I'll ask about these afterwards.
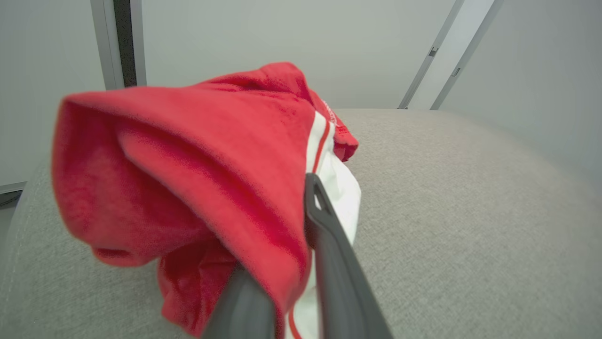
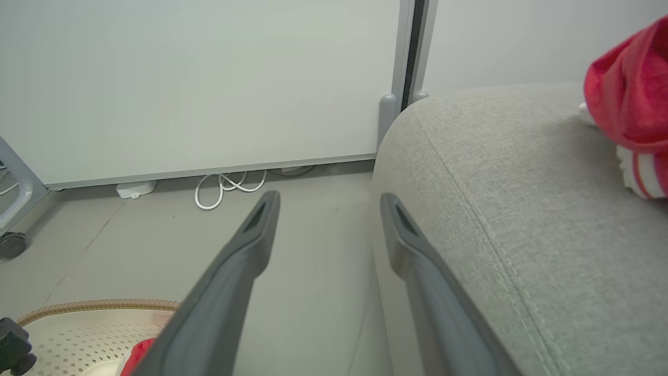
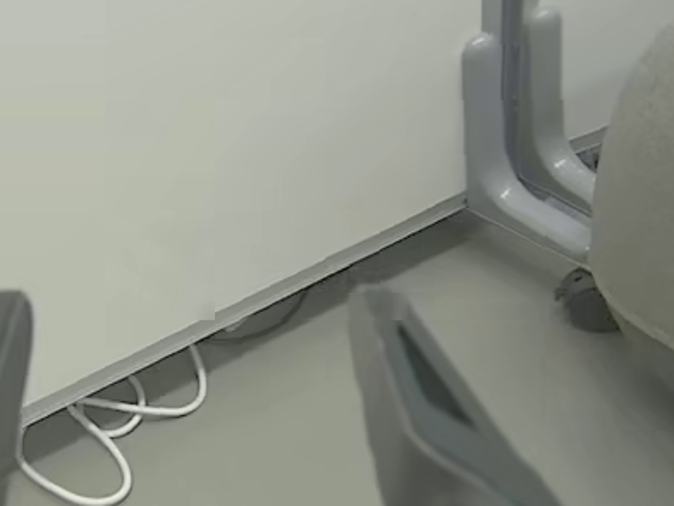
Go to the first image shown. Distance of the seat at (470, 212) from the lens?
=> 24.8 cm
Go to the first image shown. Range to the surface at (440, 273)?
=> 17.6 cm
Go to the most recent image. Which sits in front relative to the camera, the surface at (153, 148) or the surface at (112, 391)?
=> the surface at (153, 148)
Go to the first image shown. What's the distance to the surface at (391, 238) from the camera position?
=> 19.1 cm
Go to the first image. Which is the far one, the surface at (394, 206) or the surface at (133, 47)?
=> the surface at (133, 47)
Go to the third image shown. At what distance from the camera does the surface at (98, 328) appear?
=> 71.8 cm
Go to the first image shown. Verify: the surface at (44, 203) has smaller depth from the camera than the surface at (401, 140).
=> yes
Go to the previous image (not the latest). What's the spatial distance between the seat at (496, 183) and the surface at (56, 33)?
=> 75.7 cm
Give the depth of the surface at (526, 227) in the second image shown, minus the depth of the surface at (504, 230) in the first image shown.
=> -8.7 cm
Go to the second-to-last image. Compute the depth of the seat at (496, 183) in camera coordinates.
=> 18.7 cm
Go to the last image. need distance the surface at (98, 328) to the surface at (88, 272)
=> 5.7 cm
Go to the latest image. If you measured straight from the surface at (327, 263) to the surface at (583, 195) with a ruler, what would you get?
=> 28.0 cm
